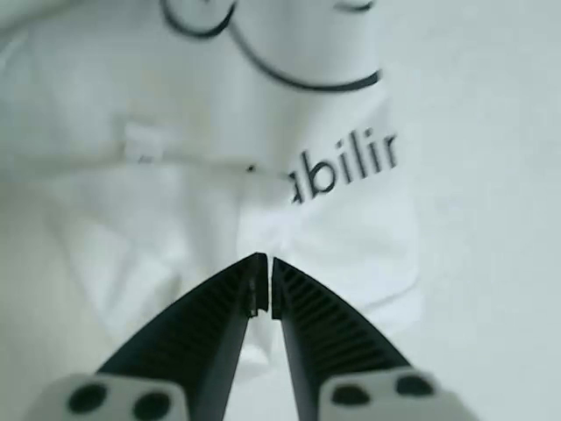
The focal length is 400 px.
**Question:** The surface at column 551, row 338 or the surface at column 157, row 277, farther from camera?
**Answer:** The surface at column 551, row 338.

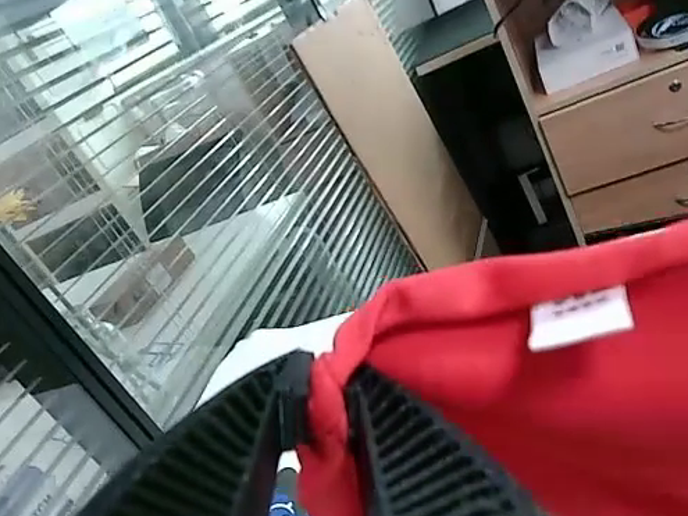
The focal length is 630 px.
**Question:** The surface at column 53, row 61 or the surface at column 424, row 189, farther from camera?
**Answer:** The surface at column 424, row 189.

